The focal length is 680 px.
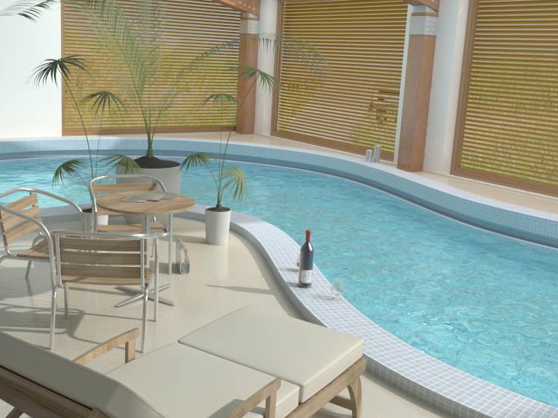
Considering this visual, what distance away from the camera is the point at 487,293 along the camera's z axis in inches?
247

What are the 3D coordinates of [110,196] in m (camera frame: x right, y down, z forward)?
(-1.22, -0.09, 4.84)

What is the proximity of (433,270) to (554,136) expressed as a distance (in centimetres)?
422

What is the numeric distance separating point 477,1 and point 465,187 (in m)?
2.92

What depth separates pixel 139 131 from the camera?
46.1 ft

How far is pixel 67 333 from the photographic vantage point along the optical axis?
4.22 m

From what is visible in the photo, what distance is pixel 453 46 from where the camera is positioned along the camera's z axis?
418 inches

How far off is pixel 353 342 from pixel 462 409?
2.34 feet

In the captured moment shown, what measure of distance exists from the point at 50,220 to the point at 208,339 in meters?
4.06

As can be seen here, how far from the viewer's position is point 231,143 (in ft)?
42.1

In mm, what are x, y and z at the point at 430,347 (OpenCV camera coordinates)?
(1100, 1009, 5017)

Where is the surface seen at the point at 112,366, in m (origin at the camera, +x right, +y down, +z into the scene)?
(-0.95, 0.90, 3.83)

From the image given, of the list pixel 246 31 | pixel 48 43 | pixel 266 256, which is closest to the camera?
pixel 266 256

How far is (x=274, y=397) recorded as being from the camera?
260cm

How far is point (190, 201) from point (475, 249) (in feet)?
13.5

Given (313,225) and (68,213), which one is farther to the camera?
(313,225)

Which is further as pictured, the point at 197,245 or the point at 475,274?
the point at 475,274

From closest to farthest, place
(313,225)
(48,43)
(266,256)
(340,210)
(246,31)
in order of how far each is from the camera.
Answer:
(266,256) → (313,225) → (340,210) → (48,43) → (246,31)

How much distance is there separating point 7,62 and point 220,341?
1051 cm

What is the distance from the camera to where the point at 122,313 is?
4.59 m

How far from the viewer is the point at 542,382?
4585mm

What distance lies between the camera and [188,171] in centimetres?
1158

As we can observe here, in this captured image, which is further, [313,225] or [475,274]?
[313,225]
